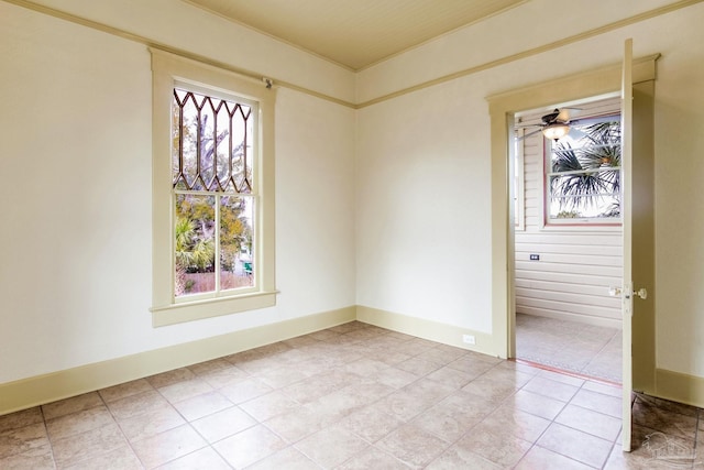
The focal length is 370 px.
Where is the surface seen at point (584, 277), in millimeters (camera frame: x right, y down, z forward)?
(3167, 584, 4988)

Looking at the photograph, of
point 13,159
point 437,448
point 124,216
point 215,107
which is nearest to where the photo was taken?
point 437,448

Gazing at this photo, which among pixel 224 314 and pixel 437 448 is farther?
pixel 224 314

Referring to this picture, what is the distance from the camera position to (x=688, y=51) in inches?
106

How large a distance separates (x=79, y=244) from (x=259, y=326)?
1.85 metres

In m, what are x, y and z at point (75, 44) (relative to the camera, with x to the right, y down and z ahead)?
(-2.15, -1.48, 2.85)

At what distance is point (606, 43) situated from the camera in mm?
3016

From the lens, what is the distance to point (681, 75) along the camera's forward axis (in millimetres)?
2705

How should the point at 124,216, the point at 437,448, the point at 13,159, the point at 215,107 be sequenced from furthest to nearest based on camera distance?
1. the point at 215,107
2. the point at 124,216
3. the point at 13,159
4. the point at 437,448

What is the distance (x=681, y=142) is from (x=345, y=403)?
3.15 metres

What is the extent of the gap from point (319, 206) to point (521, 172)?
3.21 m

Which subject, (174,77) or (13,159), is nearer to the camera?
(13,159)

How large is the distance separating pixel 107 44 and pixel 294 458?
340cm

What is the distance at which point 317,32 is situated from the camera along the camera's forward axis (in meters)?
3.99

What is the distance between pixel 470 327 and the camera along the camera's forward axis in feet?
12.7

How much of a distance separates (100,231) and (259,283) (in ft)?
5.23

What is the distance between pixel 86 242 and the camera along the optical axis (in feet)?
9.51

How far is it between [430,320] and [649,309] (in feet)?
6.56

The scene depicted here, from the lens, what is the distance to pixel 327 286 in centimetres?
472

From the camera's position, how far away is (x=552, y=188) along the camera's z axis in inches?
212

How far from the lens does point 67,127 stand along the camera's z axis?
282 centimetres

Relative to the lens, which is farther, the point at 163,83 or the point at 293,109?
the point at 293,109

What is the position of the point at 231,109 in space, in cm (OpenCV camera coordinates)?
(-127, -132, 385)
